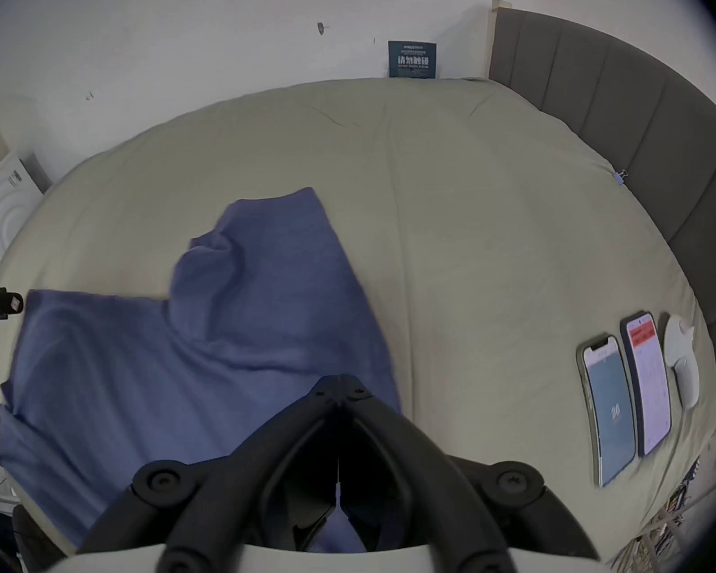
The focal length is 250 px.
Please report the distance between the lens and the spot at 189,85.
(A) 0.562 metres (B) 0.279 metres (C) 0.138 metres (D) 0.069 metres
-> (A)
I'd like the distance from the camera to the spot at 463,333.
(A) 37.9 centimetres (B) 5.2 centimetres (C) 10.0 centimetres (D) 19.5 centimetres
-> (D)
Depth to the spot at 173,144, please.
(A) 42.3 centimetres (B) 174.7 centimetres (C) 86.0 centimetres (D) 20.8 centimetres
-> (A)
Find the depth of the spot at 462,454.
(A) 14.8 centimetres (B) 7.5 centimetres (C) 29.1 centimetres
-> (A)
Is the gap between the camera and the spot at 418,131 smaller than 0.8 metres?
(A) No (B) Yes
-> (B)
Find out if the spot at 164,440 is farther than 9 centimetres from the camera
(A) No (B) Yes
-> (B)
